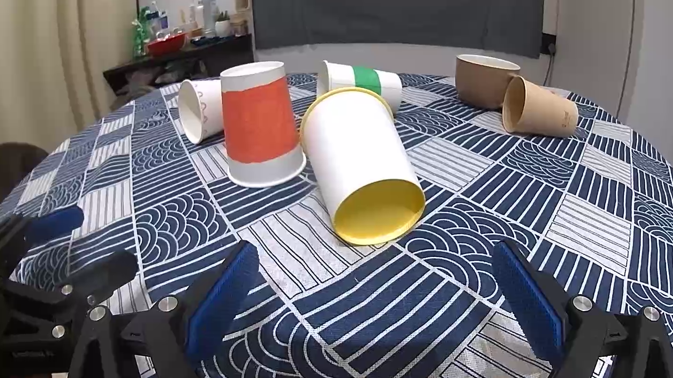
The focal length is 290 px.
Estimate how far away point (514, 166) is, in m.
0.26
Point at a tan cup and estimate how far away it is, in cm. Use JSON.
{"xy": [537, 114], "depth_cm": 28.9}
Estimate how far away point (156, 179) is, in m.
0.23
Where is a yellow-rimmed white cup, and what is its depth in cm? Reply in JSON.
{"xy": [363, 164], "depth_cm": 15.3}
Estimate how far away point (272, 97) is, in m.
0.21
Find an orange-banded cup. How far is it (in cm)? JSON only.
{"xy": [261, 131], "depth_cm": 20.9}
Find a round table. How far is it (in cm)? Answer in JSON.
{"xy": [608, 225], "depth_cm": 17.3}
